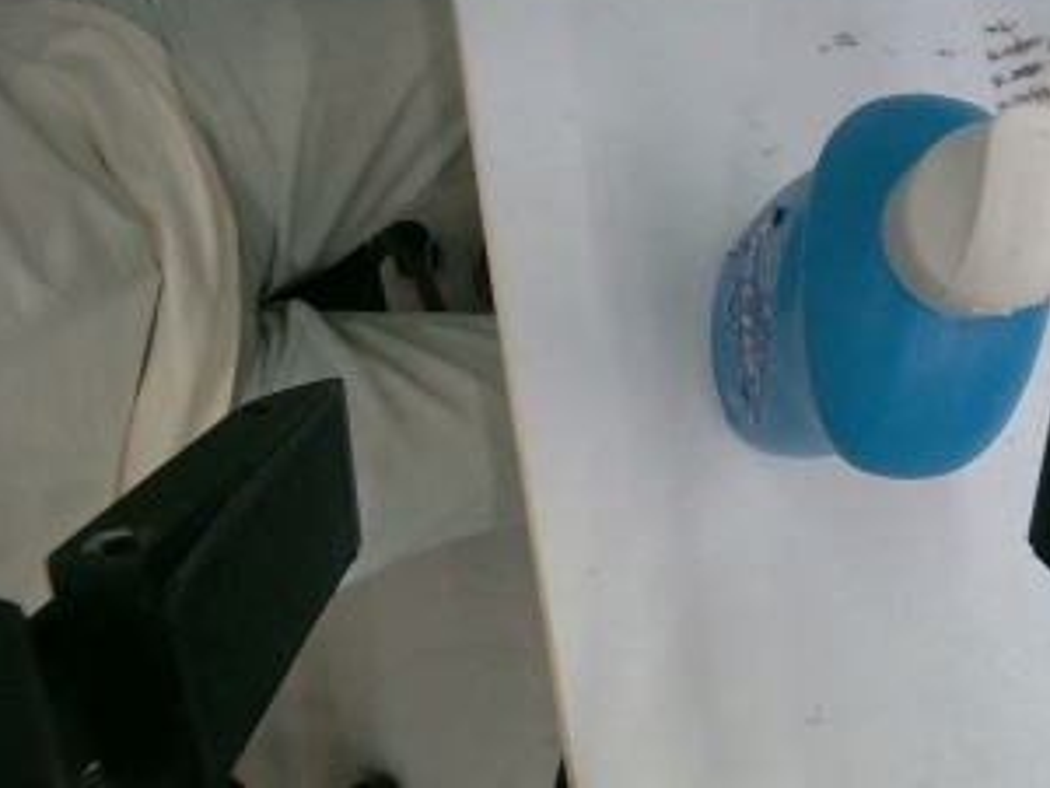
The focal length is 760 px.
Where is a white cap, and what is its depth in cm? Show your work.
Position in the image: (985, 201)
Edge pixels: (983, 124), (983, 313)
Span in the image = 313 − 124 = 189 px
True span ≈ 3.2 cm
Depth = focal length × true span / span in the image = 760 × 3.2 / 189 = 12.9 cm
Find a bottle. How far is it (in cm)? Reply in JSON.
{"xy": [897, 260], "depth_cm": 14.2}
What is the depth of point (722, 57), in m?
0.331
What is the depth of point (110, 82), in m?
0.411
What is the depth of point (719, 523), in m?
0.320
